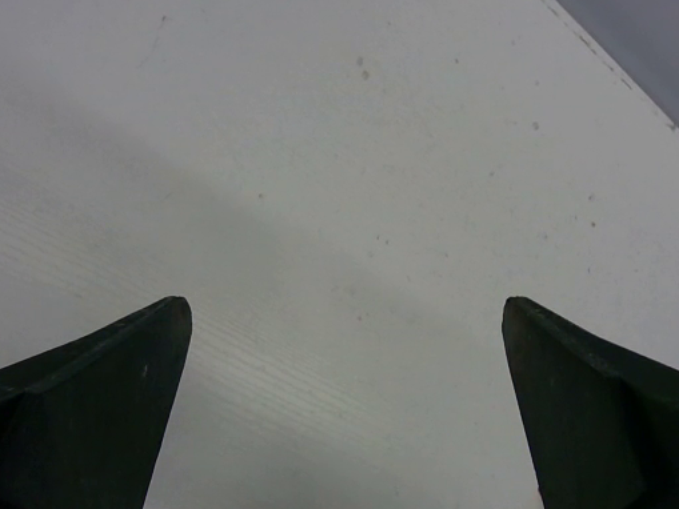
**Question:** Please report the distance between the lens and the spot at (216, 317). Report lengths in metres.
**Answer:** About 0.302 m.

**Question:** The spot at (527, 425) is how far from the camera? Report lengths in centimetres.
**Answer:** About 12.9 cm.

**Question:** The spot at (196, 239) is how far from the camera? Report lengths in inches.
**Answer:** About 12.0 in.

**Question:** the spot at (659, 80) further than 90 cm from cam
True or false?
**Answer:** False.

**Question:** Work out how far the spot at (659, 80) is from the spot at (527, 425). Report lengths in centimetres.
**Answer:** About 58.1 cm.

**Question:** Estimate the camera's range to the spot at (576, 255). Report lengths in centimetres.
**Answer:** About 45.8 cm.

